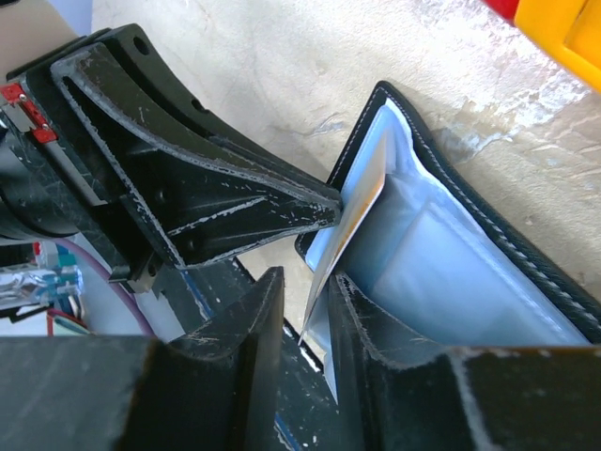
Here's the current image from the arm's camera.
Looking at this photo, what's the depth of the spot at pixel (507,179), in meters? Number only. 0.130
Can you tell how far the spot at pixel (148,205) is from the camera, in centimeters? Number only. 15.3
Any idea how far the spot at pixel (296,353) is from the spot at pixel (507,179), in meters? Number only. 0.155
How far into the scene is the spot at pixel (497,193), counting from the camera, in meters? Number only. 0.133
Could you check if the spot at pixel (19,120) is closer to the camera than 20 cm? Yes.
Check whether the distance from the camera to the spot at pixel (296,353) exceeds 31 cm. No.
